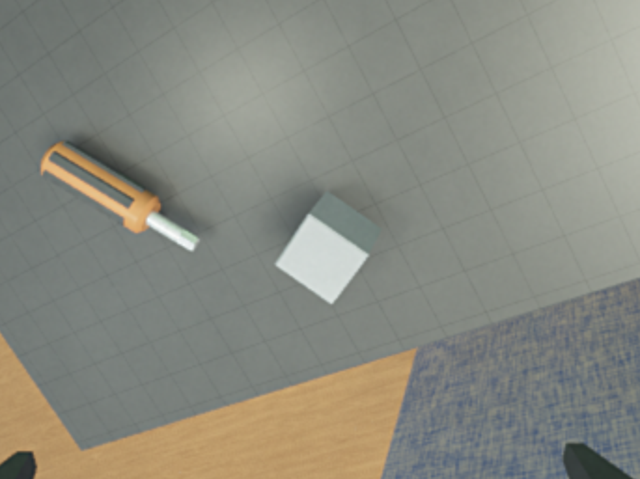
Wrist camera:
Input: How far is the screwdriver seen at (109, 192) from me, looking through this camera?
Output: 0.377 m
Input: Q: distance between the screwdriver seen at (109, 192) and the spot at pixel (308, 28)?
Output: 0.145 m
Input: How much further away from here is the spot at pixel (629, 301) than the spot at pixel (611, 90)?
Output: 0.703 m
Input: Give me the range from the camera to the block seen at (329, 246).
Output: 0.339 m
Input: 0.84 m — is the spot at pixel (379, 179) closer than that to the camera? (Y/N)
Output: Y
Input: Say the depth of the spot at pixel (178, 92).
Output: 0.367 m
